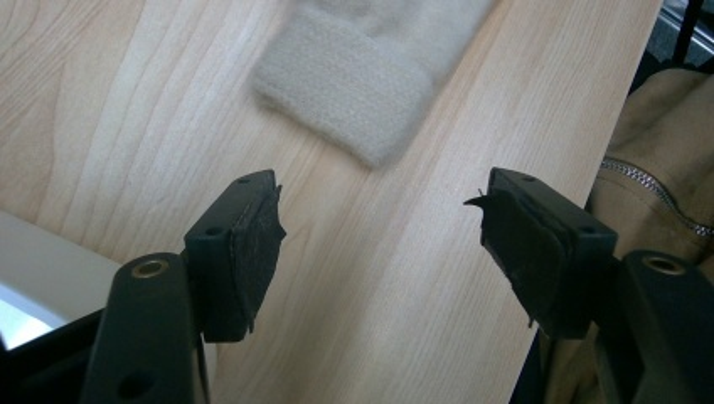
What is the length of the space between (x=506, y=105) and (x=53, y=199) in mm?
222

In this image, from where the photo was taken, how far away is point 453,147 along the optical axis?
0.188 m

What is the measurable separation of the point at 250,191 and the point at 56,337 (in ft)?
0.153

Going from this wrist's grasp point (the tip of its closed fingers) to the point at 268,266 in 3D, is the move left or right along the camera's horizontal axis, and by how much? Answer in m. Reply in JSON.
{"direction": "left", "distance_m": 0.027}

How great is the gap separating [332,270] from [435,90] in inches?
4.07

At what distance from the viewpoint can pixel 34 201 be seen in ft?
0.519

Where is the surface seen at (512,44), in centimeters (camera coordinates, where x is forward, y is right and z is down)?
(20.1, 8.6, -8.7)

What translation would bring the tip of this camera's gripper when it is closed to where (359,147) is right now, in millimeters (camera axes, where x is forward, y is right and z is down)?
(60, -4, -21)

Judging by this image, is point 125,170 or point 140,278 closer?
point 140,278

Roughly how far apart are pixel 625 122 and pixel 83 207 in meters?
0.308

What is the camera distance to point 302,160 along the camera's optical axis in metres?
0.177

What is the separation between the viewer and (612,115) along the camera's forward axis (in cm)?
20.3

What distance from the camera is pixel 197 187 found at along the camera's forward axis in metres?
0.169

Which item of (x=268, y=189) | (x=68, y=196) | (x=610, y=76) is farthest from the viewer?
(x=610, y=76)

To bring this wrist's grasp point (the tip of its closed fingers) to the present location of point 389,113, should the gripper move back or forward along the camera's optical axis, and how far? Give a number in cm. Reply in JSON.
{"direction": "forward", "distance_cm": 6.2}

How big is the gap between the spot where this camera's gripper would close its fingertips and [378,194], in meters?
0.072

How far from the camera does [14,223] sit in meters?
0.148

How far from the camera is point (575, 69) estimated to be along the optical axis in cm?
20.4

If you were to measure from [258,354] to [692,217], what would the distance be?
0.829 feet

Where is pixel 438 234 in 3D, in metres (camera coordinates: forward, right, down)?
(0.181, 0.040, 0.016)

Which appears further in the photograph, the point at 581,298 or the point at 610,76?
the point at 610,76

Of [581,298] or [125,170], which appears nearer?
[581,298]

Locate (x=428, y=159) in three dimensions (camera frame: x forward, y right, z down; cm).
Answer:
(18.6, 3.6, -2.2)

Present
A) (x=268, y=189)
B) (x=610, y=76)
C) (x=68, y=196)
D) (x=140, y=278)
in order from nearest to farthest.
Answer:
(x=140, y=278)
(x=268, y=189)
(x=68, y=196)
(x=610, y=76)

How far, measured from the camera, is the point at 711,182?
0.699 ft

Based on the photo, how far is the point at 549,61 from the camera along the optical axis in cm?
20.2

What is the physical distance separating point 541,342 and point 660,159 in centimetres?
13.4
